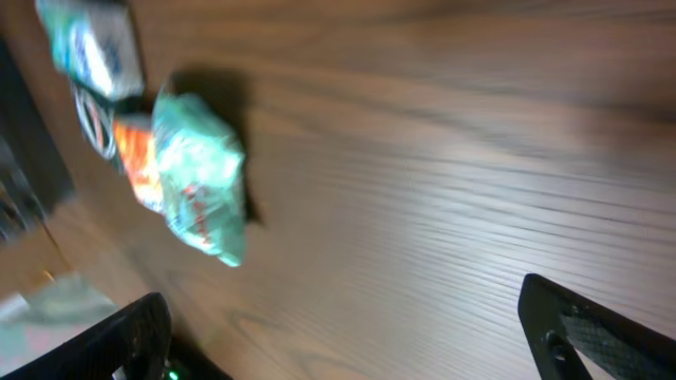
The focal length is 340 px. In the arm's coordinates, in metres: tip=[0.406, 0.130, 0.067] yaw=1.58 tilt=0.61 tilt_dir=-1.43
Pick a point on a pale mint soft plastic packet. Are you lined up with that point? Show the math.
Pale mint soft plastic packet: pixel (198, 147)
Where the gripper would land, going straight down: (437, 197)
Gap right in the image ≈ -0.130 m
Gap up in the image ≈ 0.003 m
Image right, in the arm's axes = (cos(yaw), sin(yaw)) = (cos(1.58), sin(1.58)) = (-0.009, 1.000)
Image up, in the arm's axes = (-sin(yaw), cos(yaw)) = (-1.000, -0.009)
Move = gap right * image right + gap up * image up = -0.130 * (-0.009, 1.000) + 0.003 * (-1.000, -0.009) = (-0.002, -0.130) m
New position = tip + move = (0.406, 0.130) + (-0.002, -0.130) = (0.404, 0.000) m
Length of the move = sqrt((-0.002)^2 + (-0.130)^2) = 0.130 m
Lined up (within 0.02 m)? 0.130 >= 0.02, so no
